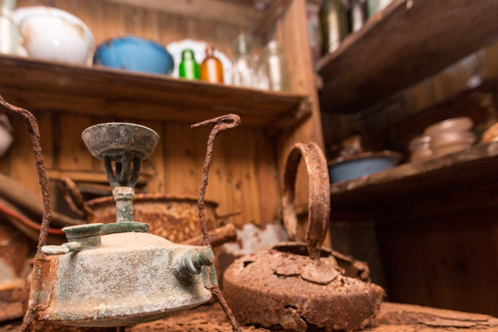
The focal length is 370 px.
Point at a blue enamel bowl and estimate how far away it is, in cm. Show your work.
Location: (134, 55)
Edges: (95, 51), (172, 61)
Apparent span = √((172 − 95)² + (61 − 51)²) = 78 px
True span ≈ 15.9 cm
Depth = focal length × true span ÷ apparent span = 370 × 15.9 ÷ 78 = 75.4 cm
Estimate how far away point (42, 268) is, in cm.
39.3
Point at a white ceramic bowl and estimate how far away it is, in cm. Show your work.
Location: (54, 34)
Edges: (13, 16), (90, 50)
Apparent span = √((90 − 13)² + (50 − 16)²) = 84 px
True span ≈ 15.9 cm
Depth = focal length × true span ÷ apparent span = 370 × 15.9 ÷ 84 = 70.0 cm
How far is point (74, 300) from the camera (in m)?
0.38
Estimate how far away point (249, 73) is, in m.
0.91
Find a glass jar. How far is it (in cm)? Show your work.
Location: (243, 62)
Edges: (242, 34), (244, 86)
Apparent span = √((244 − 242)² + (86 − 34)²) = 52 px
True span ≈ 12.9 cm
Depth = focal length × true span ÷ apparent span = 370 × 12.9 ÷ 52 = 91.8 cm
